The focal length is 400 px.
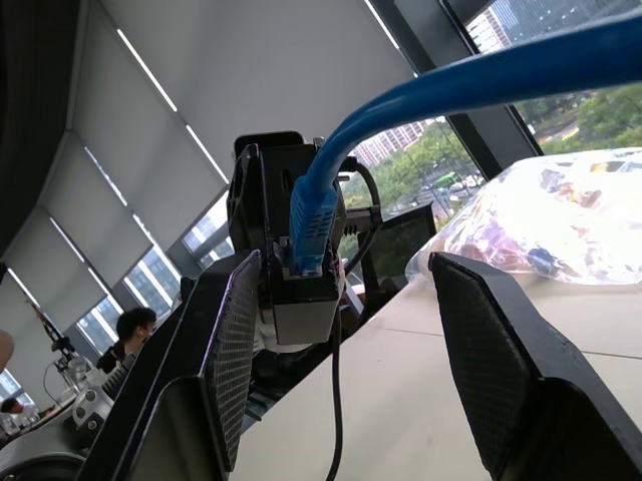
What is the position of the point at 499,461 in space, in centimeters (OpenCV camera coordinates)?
(3.2, 3.9, 6.8)

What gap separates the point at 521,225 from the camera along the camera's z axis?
1.603ft

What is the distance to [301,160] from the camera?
14.3 cm

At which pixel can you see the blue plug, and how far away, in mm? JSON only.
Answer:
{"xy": [307, 225], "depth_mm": 90}

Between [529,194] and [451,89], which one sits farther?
[529,194]

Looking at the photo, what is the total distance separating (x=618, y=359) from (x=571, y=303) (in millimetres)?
106

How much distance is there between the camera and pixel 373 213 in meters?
0.23

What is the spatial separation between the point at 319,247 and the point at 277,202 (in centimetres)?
3.7

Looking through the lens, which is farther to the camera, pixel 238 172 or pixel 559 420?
pixel 238 172

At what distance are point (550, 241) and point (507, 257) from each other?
0.05 m

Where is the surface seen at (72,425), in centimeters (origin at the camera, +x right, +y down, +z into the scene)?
(-13.8, 10.6, 22.2)

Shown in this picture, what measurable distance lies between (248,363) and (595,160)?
55.6cm

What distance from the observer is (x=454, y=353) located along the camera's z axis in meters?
0.09

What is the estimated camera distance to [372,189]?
25.1 cm

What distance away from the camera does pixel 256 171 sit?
146 millimetres

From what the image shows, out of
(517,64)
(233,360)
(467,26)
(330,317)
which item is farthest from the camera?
(467,26)

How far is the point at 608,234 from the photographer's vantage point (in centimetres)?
40.2

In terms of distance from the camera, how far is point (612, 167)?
457 mm
